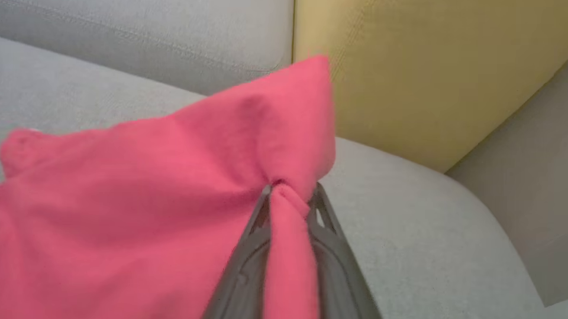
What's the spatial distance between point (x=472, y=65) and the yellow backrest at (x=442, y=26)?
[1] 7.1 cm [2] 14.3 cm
1
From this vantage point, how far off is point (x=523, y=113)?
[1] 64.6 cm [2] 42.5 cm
2
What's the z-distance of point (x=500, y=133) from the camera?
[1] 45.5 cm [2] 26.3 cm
1
